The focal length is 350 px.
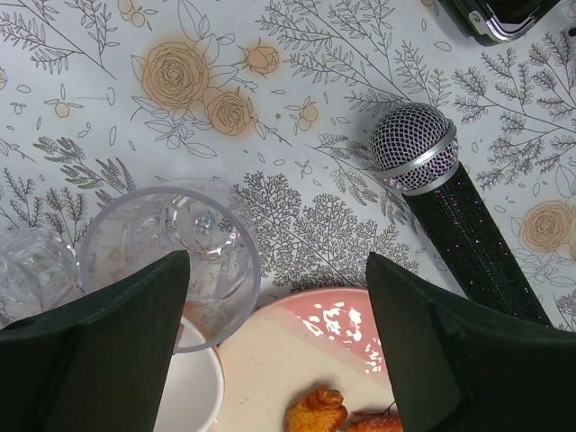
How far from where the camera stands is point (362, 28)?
0.216 metres

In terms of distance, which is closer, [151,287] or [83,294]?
[151,287]

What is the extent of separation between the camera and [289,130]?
0.232 metres

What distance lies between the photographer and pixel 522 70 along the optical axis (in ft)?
0.735

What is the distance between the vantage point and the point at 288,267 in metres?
0.259

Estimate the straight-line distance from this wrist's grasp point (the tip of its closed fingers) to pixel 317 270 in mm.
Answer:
115

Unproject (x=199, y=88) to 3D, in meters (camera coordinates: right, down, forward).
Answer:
(-0.052, -0.083, 0.225)

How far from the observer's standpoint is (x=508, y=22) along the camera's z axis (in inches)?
7.24

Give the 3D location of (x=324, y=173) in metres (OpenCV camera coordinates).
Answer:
(0.030, -0.031, 0.240)

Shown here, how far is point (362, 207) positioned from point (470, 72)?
0.110 metres

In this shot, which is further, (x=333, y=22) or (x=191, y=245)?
(x=191, y=245)

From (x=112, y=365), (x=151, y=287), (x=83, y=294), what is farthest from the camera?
(x=83, y=294)

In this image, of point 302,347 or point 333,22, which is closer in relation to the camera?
point 333,22

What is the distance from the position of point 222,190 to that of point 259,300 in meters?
0.088

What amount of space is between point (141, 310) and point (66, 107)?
0.188 m

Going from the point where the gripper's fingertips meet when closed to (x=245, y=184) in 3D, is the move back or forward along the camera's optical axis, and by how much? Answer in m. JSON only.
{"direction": "forward", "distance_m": 0.092}

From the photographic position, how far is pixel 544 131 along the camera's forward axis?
235 millimetres

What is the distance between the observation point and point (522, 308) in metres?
0.234

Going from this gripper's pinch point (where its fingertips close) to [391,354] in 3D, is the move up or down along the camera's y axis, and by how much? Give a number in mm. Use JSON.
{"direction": "down", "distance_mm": 27}

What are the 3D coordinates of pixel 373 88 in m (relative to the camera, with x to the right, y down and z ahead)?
(0.060, -0.084, 0.226)

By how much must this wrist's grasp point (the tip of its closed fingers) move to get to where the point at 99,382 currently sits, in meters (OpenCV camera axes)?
(-0.039, 0.018, -0.072)

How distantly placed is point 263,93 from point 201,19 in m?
0.057

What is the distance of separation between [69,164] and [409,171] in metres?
0.218

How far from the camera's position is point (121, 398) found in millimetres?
88

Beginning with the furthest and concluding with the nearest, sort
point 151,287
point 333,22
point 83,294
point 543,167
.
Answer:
point 83,294 > point 543,167 > point 333,22 > point 151,287

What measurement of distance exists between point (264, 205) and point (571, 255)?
23.1 centimetres

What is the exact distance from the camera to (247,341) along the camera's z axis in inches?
10.49
